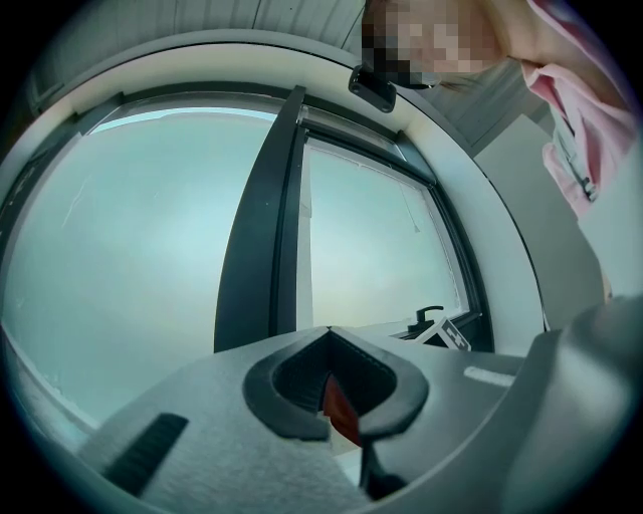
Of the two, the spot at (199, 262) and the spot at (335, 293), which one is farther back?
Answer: the spot at (335, 293)
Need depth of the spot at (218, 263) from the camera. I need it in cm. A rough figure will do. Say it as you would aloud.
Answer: twenty-nine centimetres
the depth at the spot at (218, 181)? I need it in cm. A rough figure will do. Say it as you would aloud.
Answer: thirty-six centimetres
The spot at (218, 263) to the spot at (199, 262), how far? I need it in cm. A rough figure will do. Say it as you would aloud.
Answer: four centimetres
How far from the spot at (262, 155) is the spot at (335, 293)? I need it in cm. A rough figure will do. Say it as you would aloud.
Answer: thirty-nine centimetres
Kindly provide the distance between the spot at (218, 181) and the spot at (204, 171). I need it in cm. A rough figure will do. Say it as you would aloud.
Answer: seven centimetres
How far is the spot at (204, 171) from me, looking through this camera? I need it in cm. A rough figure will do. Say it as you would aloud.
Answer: thirty-six centimetres
